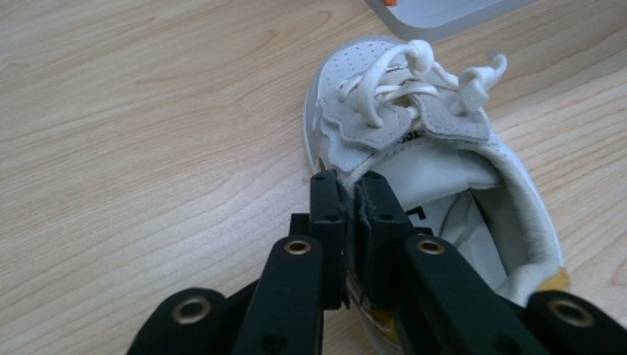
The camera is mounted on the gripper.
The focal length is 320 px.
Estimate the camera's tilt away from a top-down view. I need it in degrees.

26

